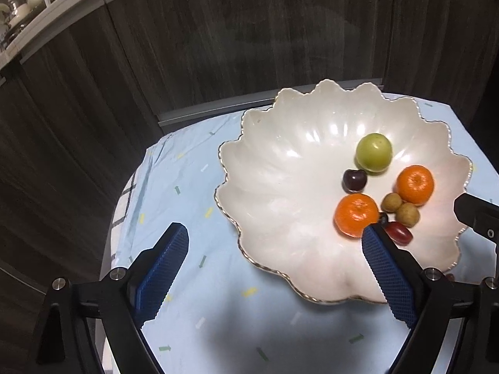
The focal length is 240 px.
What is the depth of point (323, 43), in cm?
45.6
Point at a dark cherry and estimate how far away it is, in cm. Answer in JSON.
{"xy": [353, 179], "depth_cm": 25.9}
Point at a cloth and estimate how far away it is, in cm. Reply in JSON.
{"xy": [231, 332], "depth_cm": 18.3}
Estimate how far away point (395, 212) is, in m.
0.242
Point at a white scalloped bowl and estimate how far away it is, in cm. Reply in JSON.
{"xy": [281, 192], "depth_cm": 28.4}
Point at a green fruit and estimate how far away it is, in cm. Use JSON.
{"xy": [375, 153], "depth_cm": 26.2}
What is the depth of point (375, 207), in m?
0.222
